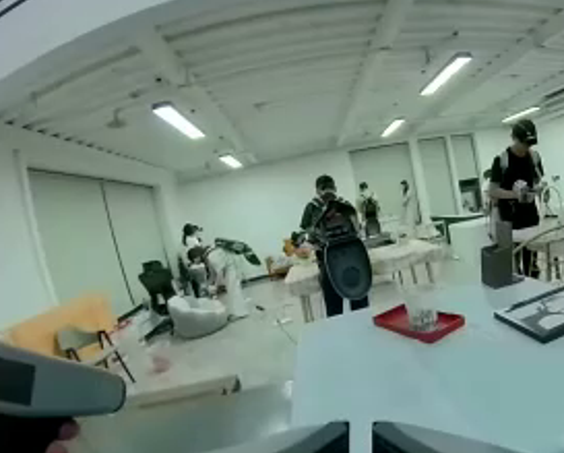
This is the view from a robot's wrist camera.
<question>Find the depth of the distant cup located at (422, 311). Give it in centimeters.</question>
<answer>roughly 52 cm</answer>
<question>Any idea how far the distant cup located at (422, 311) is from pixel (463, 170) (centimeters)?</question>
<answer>roughly 526 cm</answer>
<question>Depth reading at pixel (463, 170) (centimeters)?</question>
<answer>roughly 480 cm</answer>
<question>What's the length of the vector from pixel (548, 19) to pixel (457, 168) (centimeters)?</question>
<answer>roughly 289 cm</answer>
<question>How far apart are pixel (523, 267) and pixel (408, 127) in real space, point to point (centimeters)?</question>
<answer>roughly 375 cm</answer>
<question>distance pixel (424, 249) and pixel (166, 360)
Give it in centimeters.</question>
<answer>roughly 312 cm</answer>
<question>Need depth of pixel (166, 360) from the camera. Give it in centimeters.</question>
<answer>roughly 350 cm</answer>
